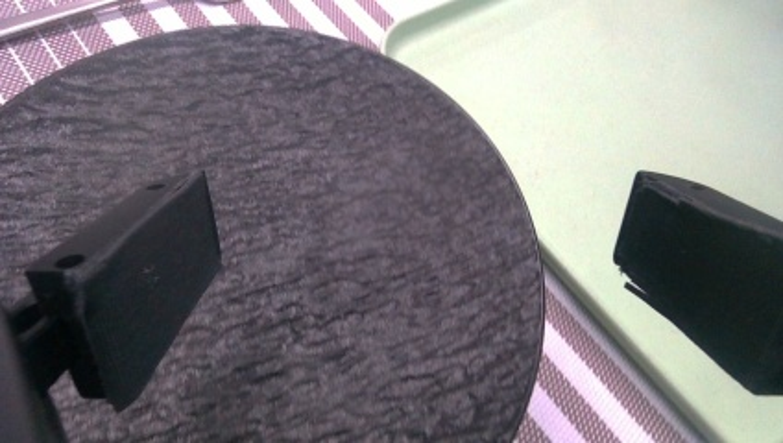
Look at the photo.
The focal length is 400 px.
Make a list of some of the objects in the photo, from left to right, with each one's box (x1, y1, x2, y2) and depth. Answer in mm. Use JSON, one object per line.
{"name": "round black slate plate", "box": [0, 28, 543, 441], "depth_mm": 155}
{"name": "purple striped placemat", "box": [0, 0, 700, 441], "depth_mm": 162}
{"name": "light green tray", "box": [384, 0, 783, 443], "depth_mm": 232}

